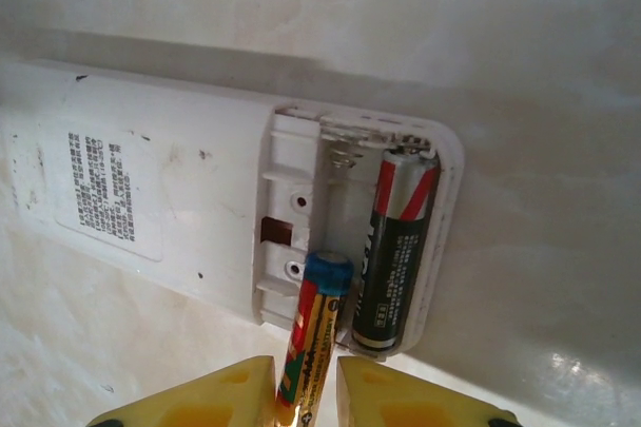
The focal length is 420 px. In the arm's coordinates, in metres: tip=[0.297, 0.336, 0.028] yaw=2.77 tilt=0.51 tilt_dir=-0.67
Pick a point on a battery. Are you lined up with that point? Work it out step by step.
Battery: pixel (328, 273)
Going straight down, the gripper lands at: (306, 376)
Error right in the picture ≈ 0.005 m
Error up in the picture ≈ 0.027 m
Picture right, in the arm's axes = (cos(yaw), sin(yaw)) = (cos(2.77), sin(2.77)) = (-0.932, 0.363)
Picture up, in the arm's axes = (-sin(yaw), cos(yaw)) = (-0.363, -0.932)
Move = error right × picture right + error up × picture up = 0.005 × (-0.932, 0.363) + 0.027 × (-0.363, -0.932) = (-0.014, -0.023) m
Goal = tip + move = (0.297, 0.336) + (-0.014, -0.023) = (0.283, 0.313) m
Length of the move = √((-0.014)² + (-0.023)²) = 0.027 m
Lined up (within 0.02 m)? 0.027 ≥ 0.02, so no
